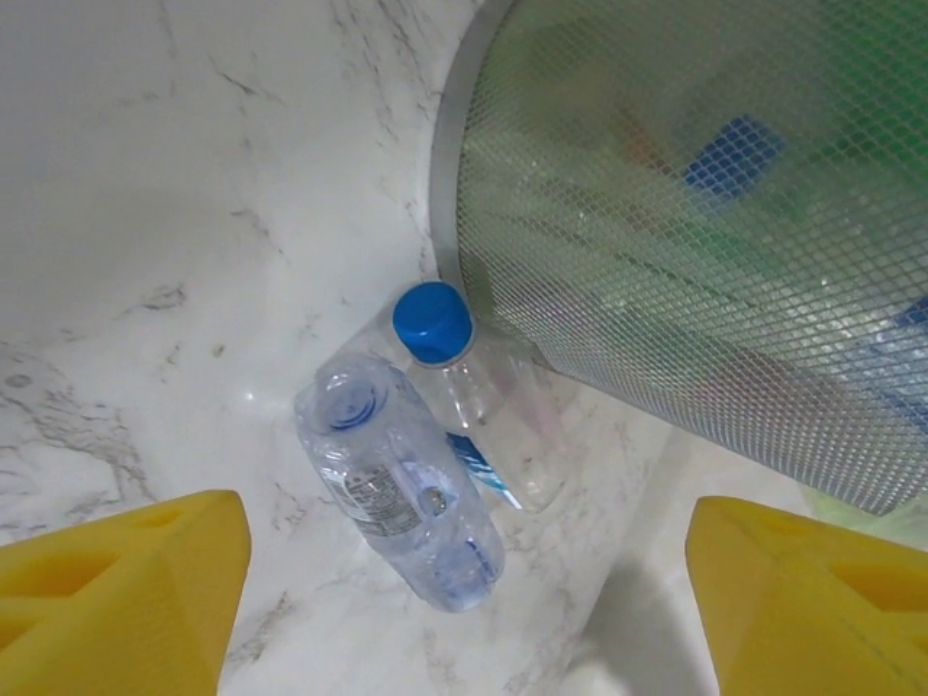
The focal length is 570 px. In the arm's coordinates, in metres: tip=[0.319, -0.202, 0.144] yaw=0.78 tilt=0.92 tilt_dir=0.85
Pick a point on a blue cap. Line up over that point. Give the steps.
Blue cap: pixel (432, 325)
Going straight down, the gripper lands at: (117, 321)
Gap right in the picture ≈ 0.098 m
Gap up in the picture ≈ -0.025 m
Picture right, in the arm's axes = (cos(yaw), sin(yaw)) = (cos(0.78), sin(0.78)) = (0.711, 0.703)
Picture up, in the arm's axes = (-sin(yaw), cos(yaw)) = (-0.703, 0.711)
Move = gap right × picture right + gap up × picture up = 0.098 × (0.711, 0.703) + (-0.025) × (-0.703, 0.711) = (0.087, 0.051) m
New position = tip + move = (0.319, -0.202) + (0.087, 0.051) = (0.406, -0.151) m
Length of the move = √(0.087² + 0.051²) = 0.101 m
Already lined up (within 0.02 m)? 0.101 ≥ 0.02, so no
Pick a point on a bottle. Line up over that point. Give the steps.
Bottle: pixel (379, 450)
Going straight down, the gripper lands at: (117, 321)
Gap right in the picture ≈ 0.054 m
Gap up in the picture ≈ -0.055 m
Picture right, in the arm's axes = (cos(yaw), sin(yaw)) = (cos(0.78), sin(0.78)) = (0.711, 0.703)
Picture up, in the arm's axes = (-sin(yaw), cos(yaw)) = (-0.703, 0.711)
Move = gap right × picture right + gap up × picture up = 0.054 × (0.711, 0.703) + (-0.055) × (-0.703, 0.711) = (0.077, -0.001) m
New position = tip + move = (0.319, -0.202) + (0.077, -0.001) = (0.396, -0.203) m
Length of the move = √(0.077² + (-0.001)²) = 0.077 m
Already lined up (within 0.02 m)? 0.077 ≥ 0.02, so no
